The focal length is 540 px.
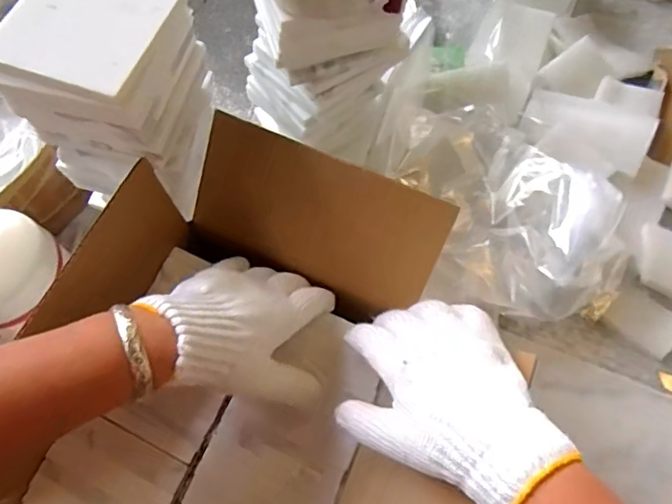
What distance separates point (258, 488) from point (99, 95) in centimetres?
29.9

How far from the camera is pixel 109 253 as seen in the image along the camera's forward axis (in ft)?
1.26

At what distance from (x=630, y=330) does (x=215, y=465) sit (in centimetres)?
42.5

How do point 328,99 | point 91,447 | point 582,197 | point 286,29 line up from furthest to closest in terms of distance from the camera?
point 582,197 > point 328,99 > point 91,447 > point 286,29

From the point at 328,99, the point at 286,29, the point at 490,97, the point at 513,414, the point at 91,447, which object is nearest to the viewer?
the point at 513,414

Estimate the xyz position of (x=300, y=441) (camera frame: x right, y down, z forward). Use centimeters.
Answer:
(-2.8, 14.3, 42.5)

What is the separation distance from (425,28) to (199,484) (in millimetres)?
440

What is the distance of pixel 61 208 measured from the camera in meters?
0.57

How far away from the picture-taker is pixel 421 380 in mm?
334

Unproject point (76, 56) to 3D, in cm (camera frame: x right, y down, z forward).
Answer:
(-16.5, -12.4, 32.3)

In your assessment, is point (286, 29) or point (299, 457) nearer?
point (286, 29)

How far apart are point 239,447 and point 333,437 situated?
7.2 centimetres

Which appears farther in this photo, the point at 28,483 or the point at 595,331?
the point at 595,331

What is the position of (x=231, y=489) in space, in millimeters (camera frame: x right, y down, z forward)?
(-78, 174, 412)

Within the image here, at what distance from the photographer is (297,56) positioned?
0.40 m

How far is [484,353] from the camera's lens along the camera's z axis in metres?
0.35

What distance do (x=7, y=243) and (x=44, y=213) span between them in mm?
123

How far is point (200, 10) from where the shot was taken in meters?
0.72

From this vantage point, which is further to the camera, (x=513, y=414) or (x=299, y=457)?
(x=299, y=457)

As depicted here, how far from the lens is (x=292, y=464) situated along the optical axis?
42.0 cm

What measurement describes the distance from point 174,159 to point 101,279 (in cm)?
10.4

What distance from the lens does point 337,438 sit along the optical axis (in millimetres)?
423

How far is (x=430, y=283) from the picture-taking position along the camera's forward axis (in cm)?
56.0
